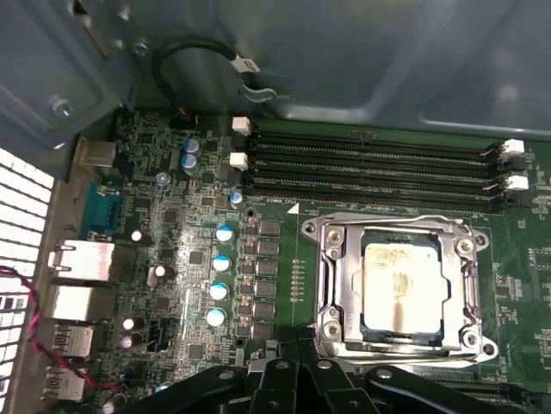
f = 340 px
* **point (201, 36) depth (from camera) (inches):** 5.6
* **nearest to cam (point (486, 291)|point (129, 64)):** point (129, 64)
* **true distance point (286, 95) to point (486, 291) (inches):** 5.9
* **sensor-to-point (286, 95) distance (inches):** 7.2
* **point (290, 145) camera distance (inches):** 7.6
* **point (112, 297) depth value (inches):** 6.6
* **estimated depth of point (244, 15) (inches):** 5.2
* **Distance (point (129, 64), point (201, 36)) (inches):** 1.3
